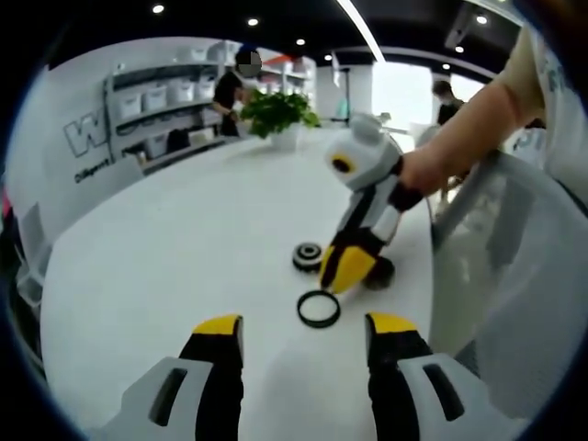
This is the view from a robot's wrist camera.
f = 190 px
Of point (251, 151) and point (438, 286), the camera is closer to point (438, 286).
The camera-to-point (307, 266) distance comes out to 0.227 m.
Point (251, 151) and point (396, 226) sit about 0.895 m from each other.
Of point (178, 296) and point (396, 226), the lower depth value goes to point (396, 226).
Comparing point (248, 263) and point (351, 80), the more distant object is point (351, 80).
